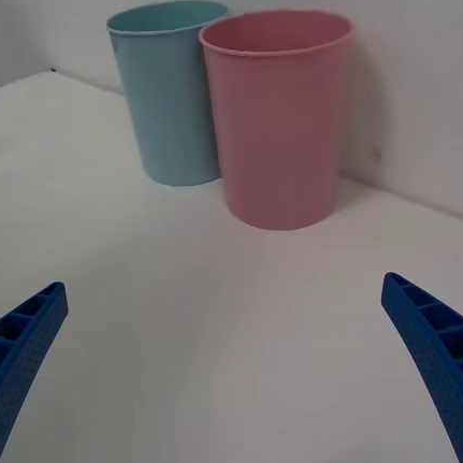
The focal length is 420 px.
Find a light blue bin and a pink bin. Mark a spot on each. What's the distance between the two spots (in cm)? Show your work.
Light blue bin: at (161, 66), depth ≈ 50.8 cm
Pink bin: at (277, 97), depth ≈ 41.6 cm
Gap across the image ≈ 13.8 cm
Depth gap = 50.8 − 41.6 = 9.2 cm
Straight-line distance = √(gap across the image² + depth gap²) = √(13.8² + 9.2²) = 16.6 cm
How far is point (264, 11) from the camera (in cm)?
52.3
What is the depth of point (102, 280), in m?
0.472
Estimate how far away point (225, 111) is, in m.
0.457
